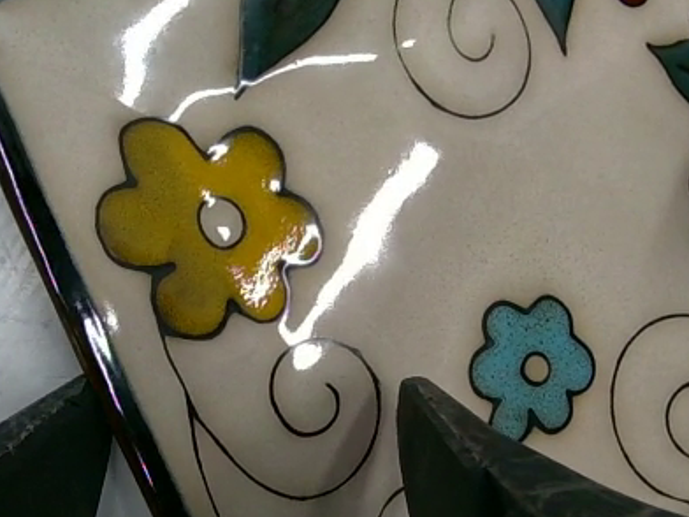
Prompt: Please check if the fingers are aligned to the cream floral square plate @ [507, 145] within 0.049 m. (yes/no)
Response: No

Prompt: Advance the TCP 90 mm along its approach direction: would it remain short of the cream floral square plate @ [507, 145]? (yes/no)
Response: No

